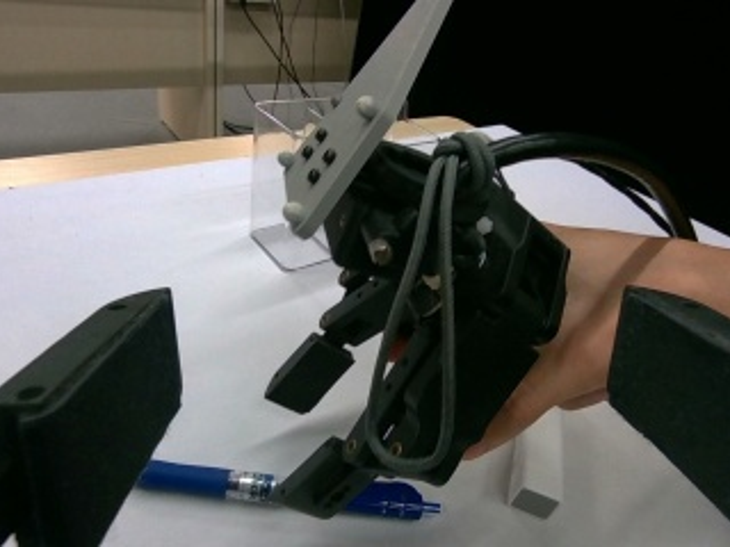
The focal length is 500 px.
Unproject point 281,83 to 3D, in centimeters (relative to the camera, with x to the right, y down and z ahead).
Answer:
(-31.3, -71.6, 185.3)

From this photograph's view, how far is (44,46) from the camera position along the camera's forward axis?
4.496 feet

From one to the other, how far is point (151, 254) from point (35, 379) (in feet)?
0.981

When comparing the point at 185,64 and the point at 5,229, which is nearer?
the point at 5,229

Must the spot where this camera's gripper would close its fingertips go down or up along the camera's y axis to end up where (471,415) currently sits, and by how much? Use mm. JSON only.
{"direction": "down", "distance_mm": 37}

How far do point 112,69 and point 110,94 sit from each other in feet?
3.285

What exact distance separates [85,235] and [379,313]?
250mm

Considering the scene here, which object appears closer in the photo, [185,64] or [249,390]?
[249,390]

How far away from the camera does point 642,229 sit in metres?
0.509

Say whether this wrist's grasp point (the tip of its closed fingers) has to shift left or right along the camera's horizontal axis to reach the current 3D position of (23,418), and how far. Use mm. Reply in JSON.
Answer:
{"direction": "left", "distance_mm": 46}

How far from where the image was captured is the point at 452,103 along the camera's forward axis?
1.279 meters

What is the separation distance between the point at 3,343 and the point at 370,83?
244 millimetres

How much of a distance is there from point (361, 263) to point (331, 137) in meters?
0.038

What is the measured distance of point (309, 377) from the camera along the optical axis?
0.730 ft

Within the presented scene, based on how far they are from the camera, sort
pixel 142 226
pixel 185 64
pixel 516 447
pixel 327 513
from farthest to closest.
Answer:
pixel 185 64 → pixel 142 226 → pixel 516 447 → pixel 327 513

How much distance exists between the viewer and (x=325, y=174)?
0.437 feet

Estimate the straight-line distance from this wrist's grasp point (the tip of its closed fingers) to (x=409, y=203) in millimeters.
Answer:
38

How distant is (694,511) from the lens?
0.248 meters

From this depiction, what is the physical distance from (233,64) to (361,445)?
71.09 inches

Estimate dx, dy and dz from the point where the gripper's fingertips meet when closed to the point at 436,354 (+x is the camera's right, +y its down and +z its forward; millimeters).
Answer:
(15, 17, 39)

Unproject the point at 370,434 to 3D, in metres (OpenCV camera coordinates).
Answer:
(0.002, 0.048, 0.147)

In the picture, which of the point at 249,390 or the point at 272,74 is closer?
the point at 249,390

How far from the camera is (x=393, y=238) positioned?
0.141 metres

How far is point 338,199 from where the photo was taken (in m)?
0.131

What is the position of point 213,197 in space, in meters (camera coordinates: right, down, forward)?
(-0.128, -0.064, 0.415)

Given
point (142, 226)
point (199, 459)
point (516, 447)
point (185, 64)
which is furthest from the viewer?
point (185, 64)

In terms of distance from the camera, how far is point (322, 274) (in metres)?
0.354
